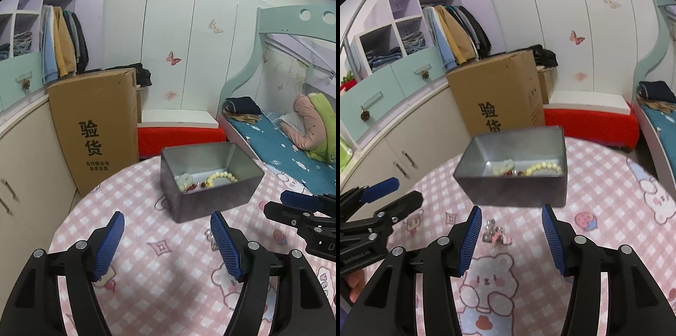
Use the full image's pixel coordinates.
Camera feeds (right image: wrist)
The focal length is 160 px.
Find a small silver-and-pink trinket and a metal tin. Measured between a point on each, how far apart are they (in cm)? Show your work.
Small silver-and-pink trinket: at (496, 234), depth: about 20.3 cm
Metal tin: at (513, 189), depth: about 19.2 cm
Offset in the image plane: about 6.7 cm
Depth offset = 20.3 - 19.2 = 1.1 cm
Distance = sqrt(offset in the image plane^2 + depth offset^2) = sqrt(6.7^2 + 1.1^2) = 6.8 cm
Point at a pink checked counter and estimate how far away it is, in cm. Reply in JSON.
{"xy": [603, 186], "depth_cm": 21.0}
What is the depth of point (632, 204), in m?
0.176
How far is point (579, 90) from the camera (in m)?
1.206
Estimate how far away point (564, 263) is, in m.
0.064
